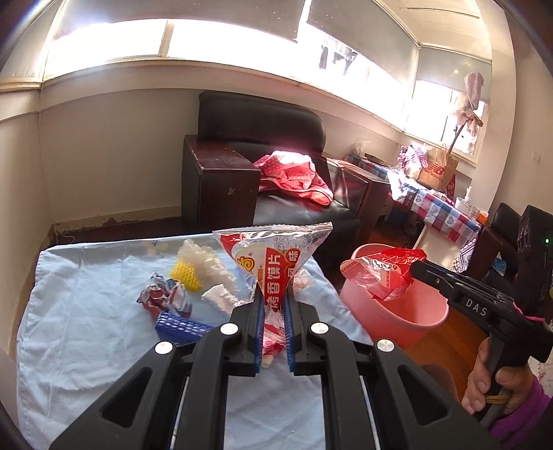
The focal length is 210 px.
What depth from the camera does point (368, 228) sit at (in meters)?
1.042

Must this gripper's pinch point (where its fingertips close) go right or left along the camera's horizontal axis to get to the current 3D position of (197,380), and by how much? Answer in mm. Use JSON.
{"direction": "left", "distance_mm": 23}

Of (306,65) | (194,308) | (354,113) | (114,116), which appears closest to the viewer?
(194,308)

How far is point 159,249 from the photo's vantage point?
32.4 centimetres

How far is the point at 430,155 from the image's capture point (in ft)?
4.504

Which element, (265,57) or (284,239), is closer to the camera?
(284,239)

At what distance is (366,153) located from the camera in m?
1.809

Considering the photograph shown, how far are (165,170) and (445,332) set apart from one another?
1.879 meters

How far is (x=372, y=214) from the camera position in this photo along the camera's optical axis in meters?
0.990

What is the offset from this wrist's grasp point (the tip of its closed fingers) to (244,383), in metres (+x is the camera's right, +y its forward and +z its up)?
(-0.032, 0.058, -0.125)

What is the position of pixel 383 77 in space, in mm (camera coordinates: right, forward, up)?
(1057, 1448, 1533)

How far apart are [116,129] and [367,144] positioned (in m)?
2.020

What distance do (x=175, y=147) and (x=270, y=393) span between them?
1222mm

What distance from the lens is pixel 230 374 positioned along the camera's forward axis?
67mm

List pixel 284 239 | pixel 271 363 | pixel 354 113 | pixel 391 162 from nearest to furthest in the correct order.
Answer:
pixel 284 239 → pixel 271 363 → pixel 354 113 → pixel 391 162

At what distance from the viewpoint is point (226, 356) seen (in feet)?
0.223

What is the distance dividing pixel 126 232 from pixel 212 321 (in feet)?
3.783

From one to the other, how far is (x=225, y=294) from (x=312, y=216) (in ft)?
2.169

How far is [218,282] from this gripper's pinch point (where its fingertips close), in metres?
0.155

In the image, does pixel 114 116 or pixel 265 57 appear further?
pixel 265 57

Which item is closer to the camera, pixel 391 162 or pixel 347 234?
pixel 347 234

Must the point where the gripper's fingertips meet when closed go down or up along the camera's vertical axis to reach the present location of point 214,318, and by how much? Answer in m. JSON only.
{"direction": "down", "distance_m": 0.073}

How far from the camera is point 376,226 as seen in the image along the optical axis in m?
1.810

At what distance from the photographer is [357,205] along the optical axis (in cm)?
96.1

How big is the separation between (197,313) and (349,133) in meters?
1.850

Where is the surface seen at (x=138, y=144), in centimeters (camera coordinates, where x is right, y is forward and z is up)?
(-74.3, 91.5, 49.4)

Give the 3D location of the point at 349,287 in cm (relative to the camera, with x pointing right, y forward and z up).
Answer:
(12.6, 34.0, -8.8)
